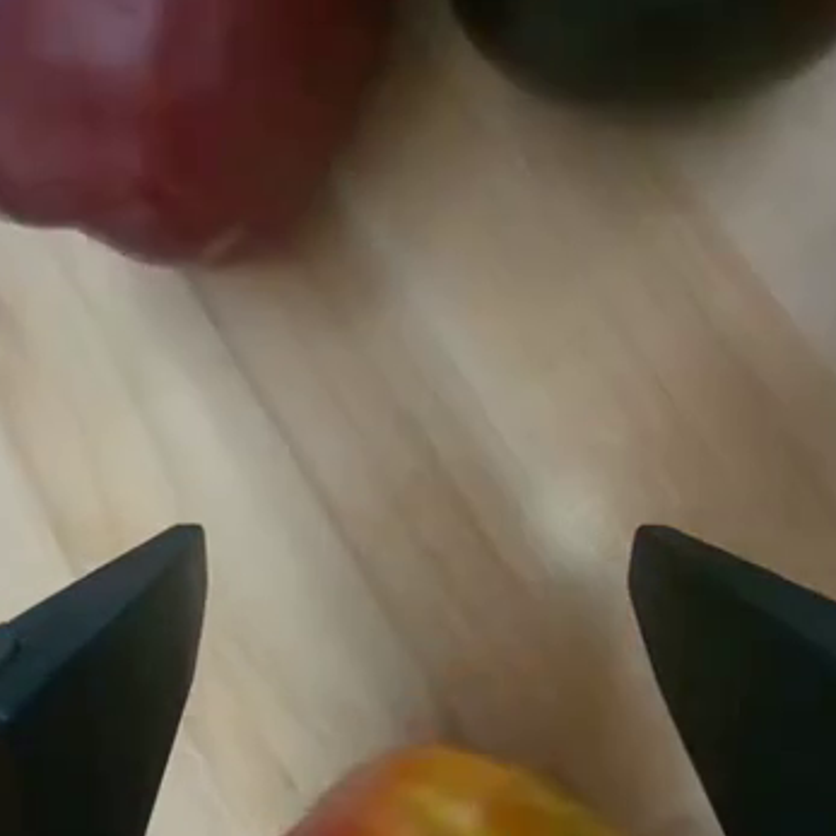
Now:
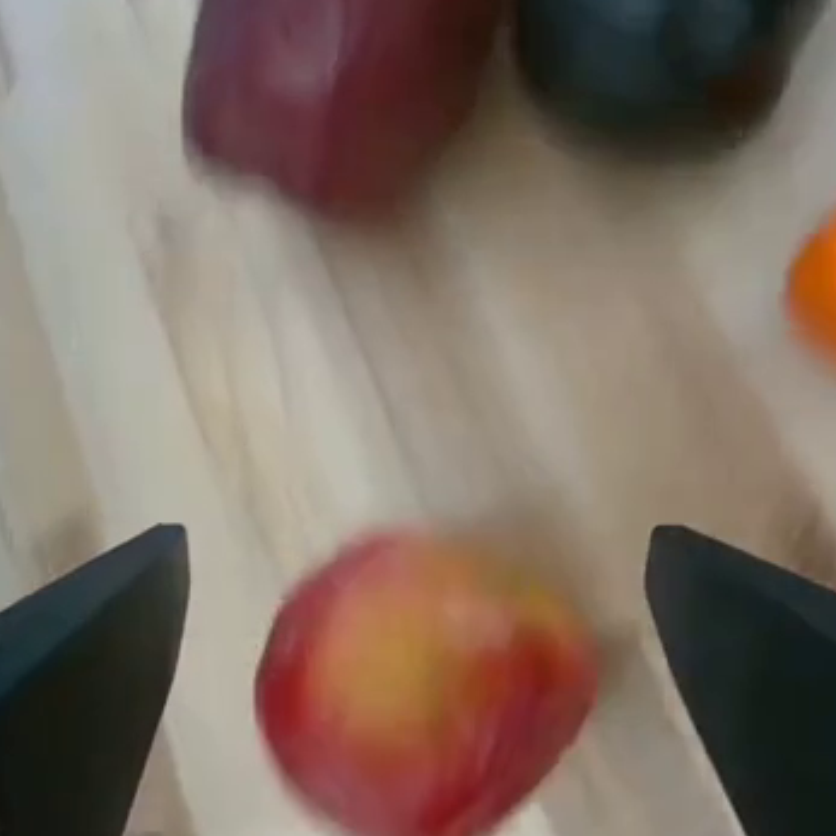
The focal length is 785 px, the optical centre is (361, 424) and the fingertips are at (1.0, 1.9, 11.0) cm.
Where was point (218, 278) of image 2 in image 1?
[59, 347]
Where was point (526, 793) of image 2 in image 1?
out of view
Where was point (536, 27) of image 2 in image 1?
out of view
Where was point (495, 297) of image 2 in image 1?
[449, 317]
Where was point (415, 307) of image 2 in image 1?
[341, 352]
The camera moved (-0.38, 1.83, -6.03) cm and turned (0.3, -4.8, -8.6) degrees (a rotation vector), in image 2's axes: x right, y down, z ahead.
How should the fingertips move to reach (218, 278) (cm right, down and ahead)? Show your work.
In image 1: (59, 347)
Lens distortion: small
With the camera's turn undone = (59, 347) rotated by (-0.3, 4.8, 8.6) degrees = (146, 315)
Disparity in x = 146 − 218 = -72 px
Pixels from centre = 146 − 361 = -215 px
Depth = (focal length × move right − pixels from centre × move ahead) ÷ disparity = (785 × (-0.38) − (-215) × (-6.03)) ÷ (-72) = (-298.3 − 1296.45) ÷ (-72) = -1594.75 ÷ (-72) = 22.1 cm
Right of the camera = (x − centre x) × depth ÷ focal length = (218 − 361) × 22.1 ÷ 785 = -4.0 cm
Down from the camera = (y − centre y) × depth ÷ focal length = (278 − 424) × 22.1 ÷ 785 = -4.1 cm
Offset = (right, down, depth) − fingertips = (-4.0, -4.1, 22.1) − (1.0, 1.9, 11.0) = (-5.0, -6.0, 11.1) cm
Between the fingers? no
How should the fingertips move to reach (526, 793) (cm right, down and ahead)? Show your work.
In image 1: out of view, so can't triangulate
Depth by eye ≈ 13.6 cm
Right of the camera = (x − centre x) × depth ÷ focal length = (526 − 361) × 13.6 ÷ 785 = 2.9 cm
Down from the camera = (y − centre y) × depth ÷ focal length = (793 − 424) × 13.6 ÷ 785 = 6.4 cm
Offset = (right, down, depth) − fingertips = (2.9, 6.4, 13.6) − (1.0, 1.9, 11.0) = (1.9, 4.5, 2.6) cm
Between the fingers? no
